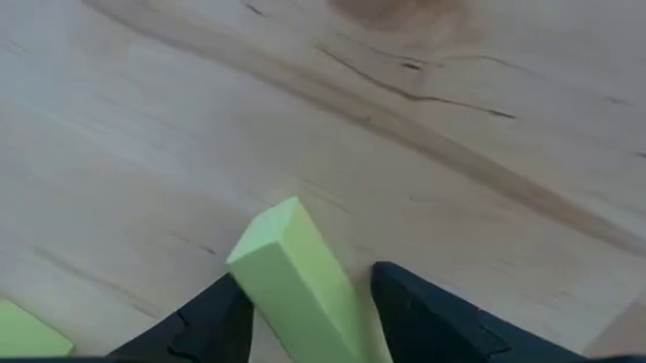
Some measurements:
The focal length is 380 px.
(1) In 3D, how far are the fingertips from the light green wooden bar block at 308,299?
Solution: 0.9 inches.
